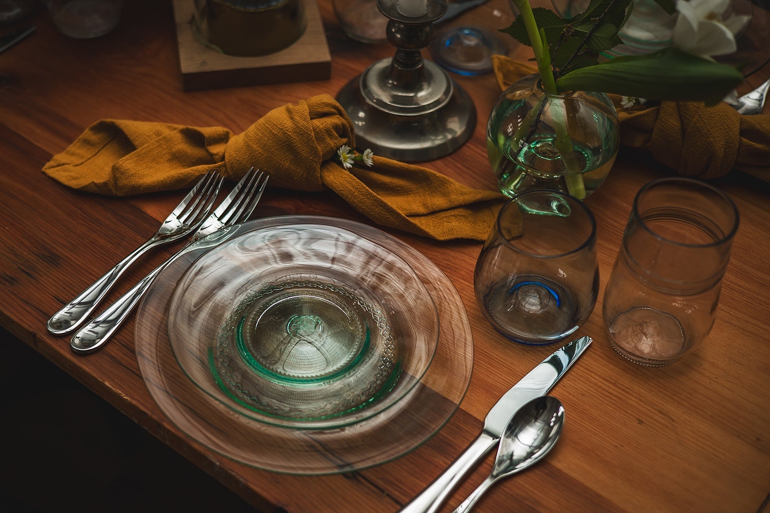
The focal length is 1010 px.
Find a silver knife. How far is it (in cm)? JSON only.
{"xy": [475, 452], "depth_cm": 77.4}
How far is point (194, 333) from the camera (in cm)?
82.1
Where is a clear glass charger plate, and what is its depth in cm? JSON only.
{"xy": [298, 441], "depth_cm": 76.5}
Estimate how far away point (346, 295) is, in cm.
86.8
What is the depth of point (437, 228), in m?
0.928
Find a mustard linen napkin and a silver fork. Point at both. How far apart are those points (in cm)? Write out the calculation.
Mustard linen napkin: pixel (282, 158), depth ≈ 93.4 cm
Silver fork: pixel (200, 238), depth ≈ 90.4 cm
Difference in the image plane ≈ 10.3 cm
Depth difference = 93.4 − 90.4 = 3.0 cm
Distance = √(difference in the image plane² + depth difference²) = √(10.3² + 3.0²) = 10.7 cm
